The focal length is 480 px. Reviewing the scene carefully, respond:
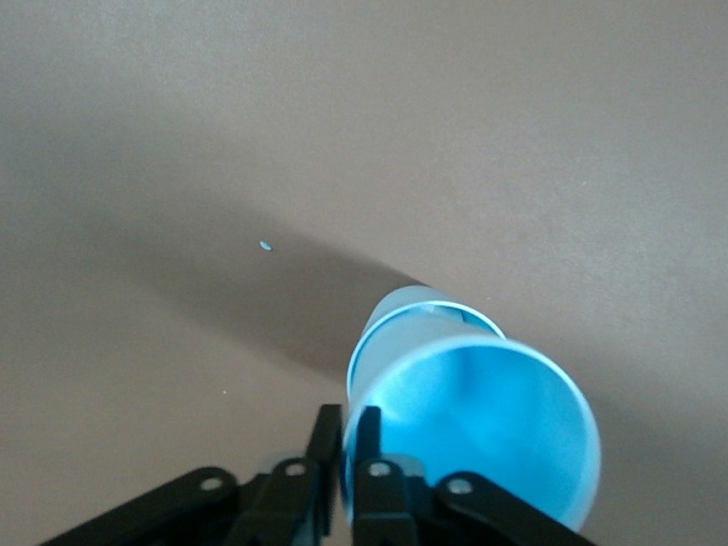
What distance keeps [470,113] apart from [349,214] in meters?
0.09

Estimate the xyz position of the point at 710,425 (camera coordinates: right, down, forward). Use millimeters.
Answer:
(221, 97, 298)

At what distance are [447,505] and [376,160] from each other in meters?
0.20

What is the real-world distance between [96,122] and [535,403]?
10.62 inches

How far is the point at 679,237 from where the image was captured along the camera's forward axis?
27.7 centimetres

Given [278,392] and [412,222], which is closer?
[412,222]

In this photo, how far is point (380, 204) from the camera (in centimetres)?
27.7

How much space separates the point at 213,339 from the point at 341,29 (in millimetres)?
193

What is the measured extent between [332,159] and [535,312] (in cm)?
15.0

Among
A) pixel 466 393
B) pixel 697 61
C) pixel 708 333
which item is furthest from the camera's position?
pixel 708 333

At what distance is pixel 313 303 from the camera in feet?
0.94

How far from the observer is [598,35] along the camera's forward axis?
0.848ft

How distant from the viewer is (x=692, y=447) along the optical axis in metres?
0.30

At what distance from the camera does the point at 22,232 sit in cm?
28.4

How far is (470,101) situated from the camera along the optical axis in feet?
0.87

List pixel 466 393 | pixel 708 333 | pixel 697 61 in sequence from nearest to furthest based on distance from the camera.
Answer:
pixel 466 393, pixel 697 61, pixel 708 333

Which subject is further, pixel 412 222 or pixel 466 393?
pixel 412 222

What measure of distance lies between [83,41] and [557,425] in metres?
0.30

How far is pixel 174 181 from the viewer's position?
0.909 ft

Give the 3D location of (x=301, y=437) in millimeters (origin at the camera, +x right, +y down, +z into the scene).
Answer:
(-39, 103, 304)

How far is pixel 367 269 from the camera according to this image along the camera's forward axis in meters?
0.28

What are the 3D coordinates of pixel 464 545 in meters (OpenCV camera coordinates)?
(0.022, 0.061, 0.106)

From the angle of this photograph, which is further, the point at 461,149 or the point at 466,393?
the point at 461,149
